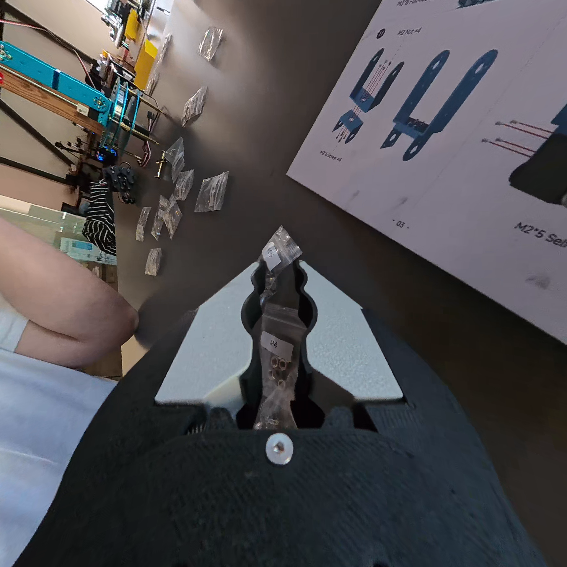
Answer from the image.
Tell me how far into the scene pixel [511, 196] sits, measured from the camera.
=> Its depth is about 0.08 m.
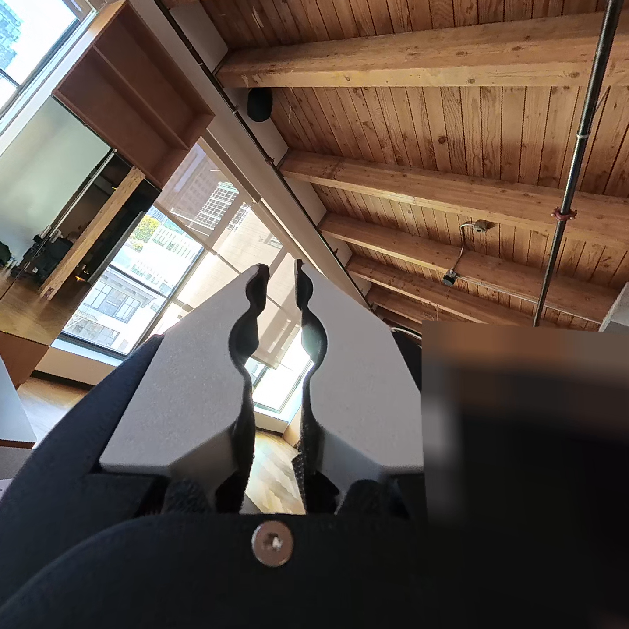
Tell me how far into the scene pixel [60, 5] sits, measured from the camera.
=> Its depth is about 2.29 m.
